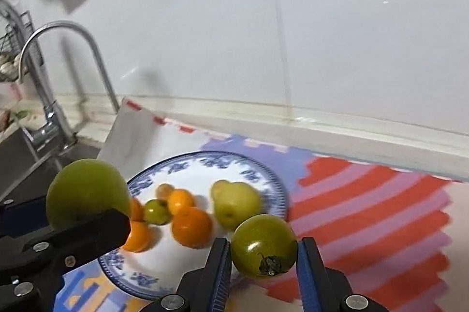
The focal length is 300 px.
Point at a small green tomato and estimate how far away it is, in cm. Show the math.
Location: (264, 250)
Opposite edges: (231, 249), (297, 243)
Size in pixels = sqrt((297 - 231)^2 + (249 - 243)^2) = 66 px
Physical size: about 2.7 cm
Depth = focal length * physical size / size in pixels = 300 * 2.7 / 66 = 12.3 cm
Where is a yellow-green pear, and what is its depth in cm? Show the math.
Location: (235, 203)
Opposite edges: (215, 216), (256, 189)
Size in pixels = sqrt((256 - 215)^2 + (216 - 189)^2) = 49 px
Physical size: about 4.8 cm
Depth = focal length * physical size / size in pixels = 300 * 4.8 / 49 = 29.4 cm
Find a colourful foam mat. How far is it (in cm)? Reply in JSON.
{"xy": [404, 220], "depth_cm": 28.0}
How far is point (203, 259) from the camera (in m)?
0.27
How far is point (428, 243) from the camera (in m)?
0.25
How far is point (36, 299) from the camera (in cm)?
6.7
